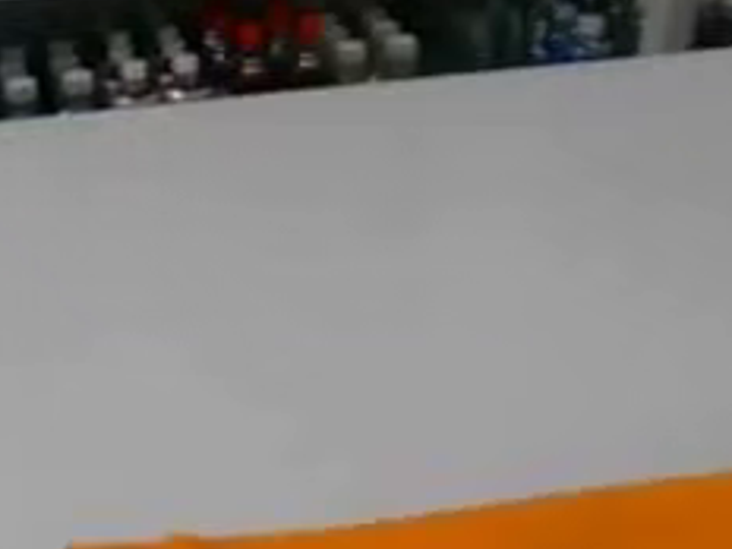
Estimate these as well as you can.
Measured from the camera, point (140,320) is 413 millimetres away.
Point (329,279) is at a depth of 449 millimetres.
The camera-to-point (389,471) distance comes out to 344 millimetres.
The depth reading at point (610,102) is 631 millimetres.
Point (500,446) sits 360 millimetres from the camera.
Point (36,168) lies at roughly 529 millimetres from the camera.
